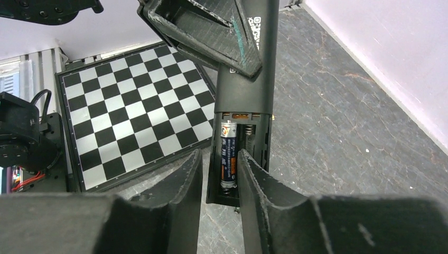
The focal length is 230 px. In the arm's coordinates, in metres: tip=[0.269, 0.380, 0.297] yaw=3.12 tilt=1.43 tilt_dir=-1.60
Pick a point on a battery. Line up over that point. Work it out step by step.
Battery: at (227, 125)
Going straight down, the gripper lands at: (220, 153)
Offset right in the picture ≈ 0.004 m
Offset up in the picture ≈ 0.012 m
Picture right, in the arm's axes = (cos(yaw), sin(yaw)) = (cos(3.12), sin(3.12)) = (-1.000, 0.022)
Picture up, in the arm's axes = (-sin(yaw), cos(yaw)) = (-0.022, -1.000)
Move = offset right × picture right + offset up × picture up = 0.004 × (-1.000, 0.022) + 0.012 × (-0.022, -1.000) = (-0.004, -0.012) m
Target = tip + move = (0.269, 0.380) + (-0.004, -0.012) = (0.265, 0.368) m
Distance to move = √((-0.004)² + (-0.012)²) = 0.013 m
Lined up to begin with (within 0.02 m)? 0.013 < 0.02, so yes
